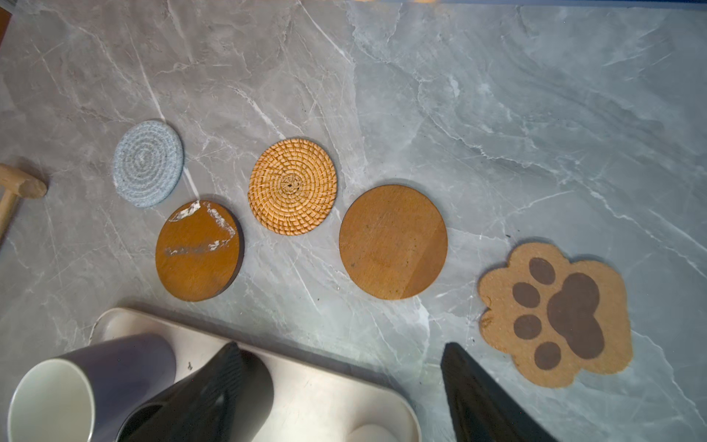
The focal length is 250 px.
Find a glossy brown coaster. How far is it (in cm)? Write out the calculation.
Location: (394, 231)
Edges: (339, 242), (447, 242)
Size in the image = 447 - 339 = 108 px
Actual size ≈ 10.9 cm
Distance from the camera = focal length · actual size / size in the image = 250 · 10.9 / 108 = 25.2 cm
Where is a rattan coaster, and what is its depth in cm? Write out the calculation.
Location: (293, 177)
Edges: (251, 173), (334, 200)
Size in the image = √((334 - 251)² + (200 - 173)²) = 87 px
Actual size ≈ 10.5 cm
Distance from the camera = focal length · actual size / size in the image = 250 · 10.5 / 87 = 30.2 cm
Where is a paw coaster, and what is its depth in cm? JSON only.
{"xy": [556, 316], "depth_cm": 22.6}
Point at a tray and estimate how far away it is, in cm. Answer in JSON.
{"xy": [325, 402], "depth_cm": 25.1}
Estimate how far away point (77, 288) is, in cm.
32.3
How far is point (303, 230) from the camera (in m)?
0.277
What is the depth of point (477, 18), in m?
0.283
